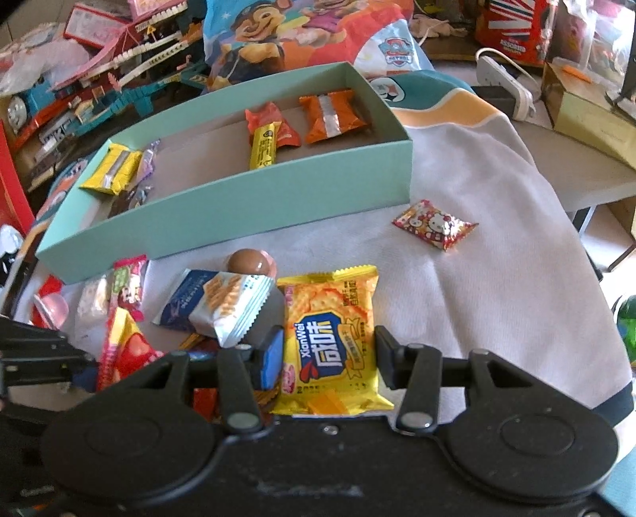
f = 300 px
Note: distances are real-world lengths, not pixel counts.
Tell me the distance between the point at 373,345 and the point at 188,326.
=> It comes to 0.125 m.
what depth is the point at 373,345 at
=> I'd say 0.133 m.
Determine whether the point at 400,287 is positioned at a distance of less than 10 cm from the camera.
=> No
